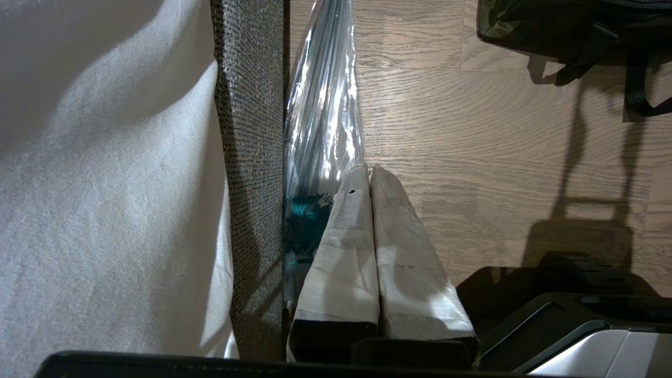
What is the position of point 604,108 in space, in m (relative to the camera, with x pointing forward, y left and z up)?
(0.525, -0.420, 0.133)

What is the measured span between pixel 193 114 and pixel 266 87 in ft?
0.55

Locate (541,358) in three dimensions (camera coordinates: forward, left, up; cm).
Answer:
(32.3, -19.8, -15.8)

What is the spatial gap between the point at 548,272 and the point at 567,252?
6.9cm

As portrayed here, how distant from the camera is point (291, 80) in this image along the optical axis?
51.2 centimetres

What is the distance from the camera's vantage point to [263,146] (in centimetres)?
32.2

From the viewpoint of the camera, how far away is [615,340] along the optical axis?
12.16 inches

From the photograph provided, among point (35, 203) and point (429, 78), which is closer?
point (35, 203)

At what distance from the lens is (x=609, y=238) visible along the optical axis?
1.809ft

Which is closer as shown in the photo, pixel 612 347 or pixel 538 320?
pixel 612 347

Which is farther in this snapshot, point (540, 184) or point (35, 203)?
point (540, 184)

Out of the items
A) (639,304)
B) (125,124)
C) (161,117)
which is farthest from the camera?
(639,304)

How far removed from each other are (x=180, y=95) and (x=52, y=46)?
7.4 cm

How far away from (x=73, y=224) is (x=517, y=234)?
23.36 inches

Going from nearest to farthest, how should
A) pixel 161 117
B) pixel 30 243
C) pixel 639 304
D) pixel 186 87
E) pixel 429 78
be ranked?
pixel 30 243 → pixel 161 117 → pixel 186 87 → pixel 639 304 → pixel 429 78

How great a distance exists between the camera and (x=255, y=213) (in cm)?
30.1

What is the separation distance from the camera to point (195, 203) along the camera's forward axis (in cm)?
16.5

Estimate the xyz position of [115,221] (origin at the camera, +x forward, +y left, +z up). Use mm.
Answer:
(118, 77, -9)

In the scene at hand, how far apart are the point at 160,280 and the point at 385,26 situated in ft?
1.66

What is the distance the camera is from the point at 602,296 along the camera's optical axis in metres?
0.38

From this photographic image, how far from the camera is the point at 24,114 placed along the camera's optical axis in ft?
0.30

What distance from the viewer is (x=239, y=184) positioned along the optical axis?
10.01 inches

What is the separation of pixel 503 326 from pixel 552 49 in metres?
0.39
